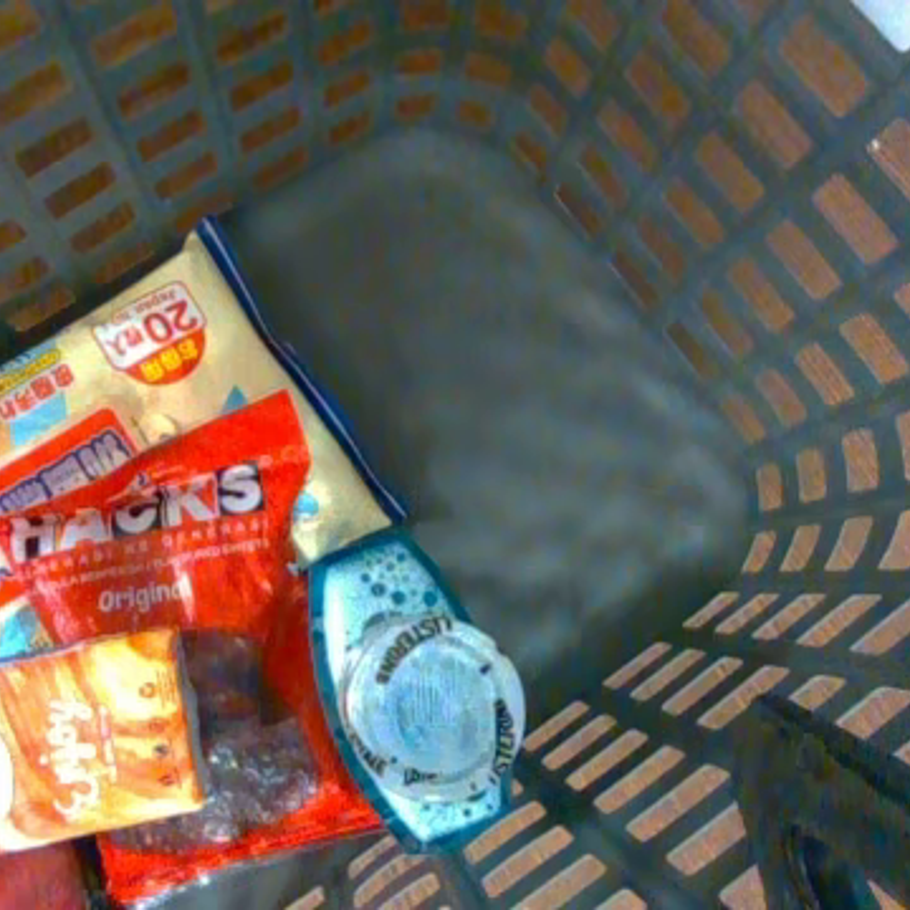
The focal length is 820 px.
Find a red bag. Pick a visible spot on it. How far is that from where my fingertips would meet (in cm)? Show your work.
Where the fingertips would meet: at (333, 747), depth ≈ 9.5 cm
Red bag: at (155, 552), depth ≈ 26.5 cm
Forward = object depth - fingertip depth = 26.5 - 9.5 = 17.0 cm
Right of the fingertips ≈ -5.9 cm
Down from the fingertips ≈ -0.3 cm
Total distance = √(forward² + right² + down²) = √(17.0² + (-5.9)² + (-0.3)²) = 18.0 cm
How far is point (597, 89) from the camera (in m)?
0.281
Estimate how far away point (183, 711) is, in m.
0.229
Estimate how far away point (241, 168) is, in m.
0.314
